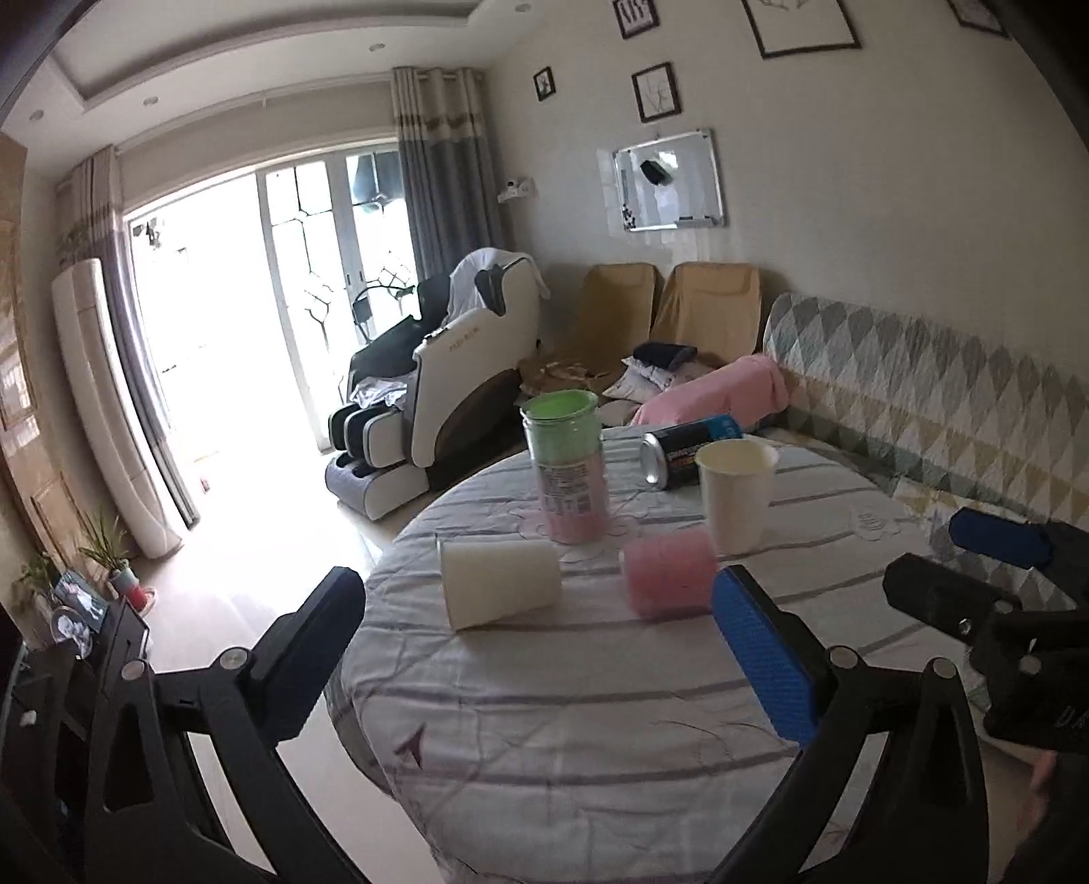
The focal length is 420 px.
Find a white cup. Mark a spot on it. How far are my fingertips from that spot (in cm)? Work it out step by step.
Where the fingertips would meet: pixel (535, 557), depth ≈ 13.1 cm
White cup: pixel (500, 583), depth ≈ 29.6 cm
Ahead = object depth - fingertip depth = 29.6 - 13.1 = 16.5 cm
Right of the fingertips ≈ -2.5 cm
Down from the fingertips ≈ 6.4 cm
Straight-line distance = √(ahead² + right² + down²) = √(16.5² + (-2.5)² + 6.4²) = 17.9 cm
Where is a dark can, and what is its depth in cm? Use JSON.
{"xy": [684, 451], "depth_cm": 43.3}
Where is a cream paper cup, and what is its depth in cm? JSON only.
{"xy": [736, 492], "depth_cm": 31.2}
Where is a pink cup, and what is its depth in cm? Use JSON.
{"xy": [671, 575], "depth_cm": 27.6}
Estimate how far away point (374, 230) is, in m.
2.495
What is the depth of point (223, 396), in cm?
231.3
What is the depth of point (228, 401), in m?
2.342
